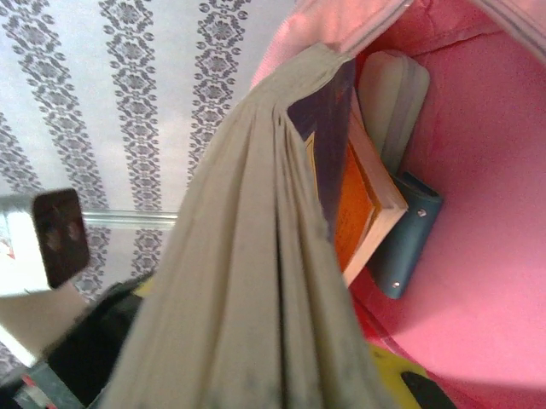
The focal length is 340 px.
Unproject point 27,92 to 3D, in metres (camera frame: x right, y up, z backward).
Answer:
(-0.424, 0.200, -0.573)

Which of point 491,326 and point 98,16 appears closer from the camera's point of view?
point 491,326

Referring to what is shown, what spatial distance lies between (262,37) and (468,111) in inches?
13.75

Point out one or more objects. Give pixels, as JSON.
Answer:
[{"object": "teal case", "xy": [412, 239]}, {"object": "orange book", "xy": [358, 210]}]

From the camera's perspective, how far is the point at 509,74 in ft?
0.837

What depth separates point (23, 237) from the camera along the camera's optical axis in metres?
0.133

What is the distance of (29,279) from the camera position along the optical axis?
135 mm

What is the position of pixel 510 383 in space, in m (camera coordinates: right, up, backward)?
(0.181, -0.134, -0.253)

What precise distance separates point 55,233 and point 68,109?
57.4 cm

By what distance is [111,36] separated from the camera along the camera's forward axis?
0.499 meters

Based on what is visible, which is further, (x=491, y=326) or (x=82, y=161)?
(x=82, y=161)

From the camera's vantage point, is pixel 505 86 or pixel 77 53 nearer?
pixel 505 86

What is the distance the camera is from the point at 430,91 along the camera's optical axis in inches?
12.55

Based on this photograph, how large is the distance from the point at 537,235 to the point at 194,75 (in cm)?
52.6

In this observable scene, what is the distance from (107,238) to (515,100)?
91.6 cm

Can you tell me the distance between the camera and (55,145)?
2.249ft

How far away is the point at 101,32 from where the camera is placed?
49.3 centimetres

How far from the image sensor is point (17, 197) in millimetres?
135
